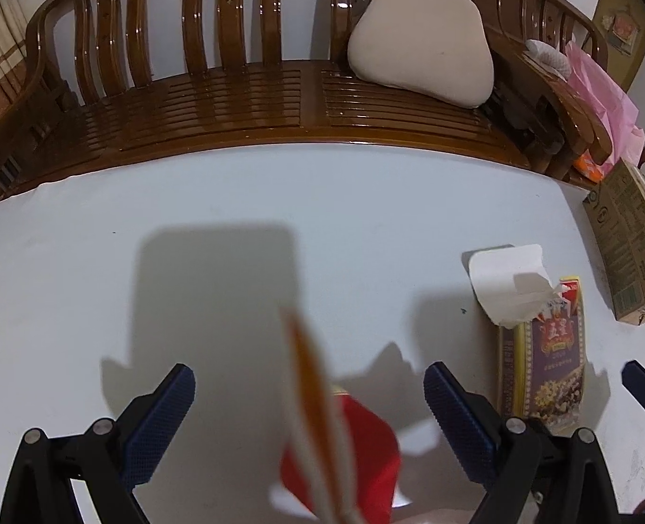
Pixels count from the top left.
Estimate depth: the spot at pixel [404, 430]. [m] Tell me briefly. Roughly 0.115 m.
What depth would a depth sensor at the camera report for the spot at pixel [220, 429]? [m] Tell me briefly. 0.112 m.
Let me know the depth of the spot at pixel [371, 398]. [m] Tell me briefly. Roughly 0.123 m from the viewpoint.
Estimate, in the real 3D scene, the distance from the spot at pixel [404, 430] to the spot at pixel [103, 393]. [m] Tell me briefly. 0.159 m
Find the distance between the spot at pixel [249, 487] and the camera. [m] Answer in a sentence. It's roughly 0.099 m from the lens.
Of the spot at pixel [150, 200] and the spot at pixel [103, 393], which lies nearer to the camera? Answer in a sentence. The nearer one is the spot at pixel [103, 393].
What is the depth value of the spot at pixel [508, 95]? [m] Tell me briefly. Close to 0.562 m.
